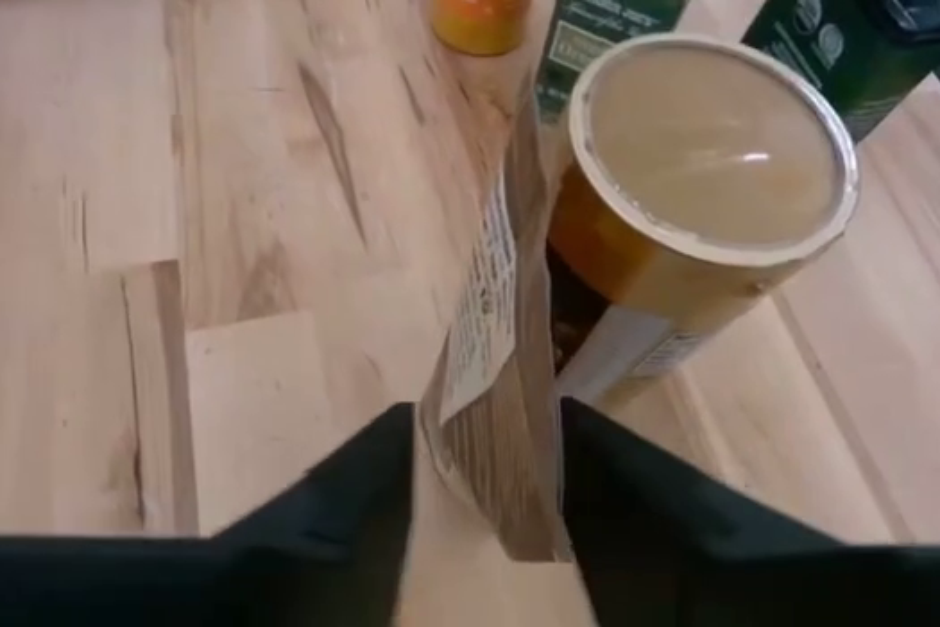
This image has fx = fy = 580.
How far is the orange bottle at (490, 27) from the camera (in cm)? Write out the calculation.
Physical size: about 4.1 cm
Endpoints: (434, 27), (525, 27)
Apparent size = 525 - 434 = 91 px
Depth = focal length * physical size / apparent size = 580 * 4.1 / 91 = 26.1 cm
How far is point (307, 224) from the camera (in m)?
0.227
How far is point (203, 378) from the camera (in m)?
0.200
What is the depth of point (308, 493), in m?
0.069
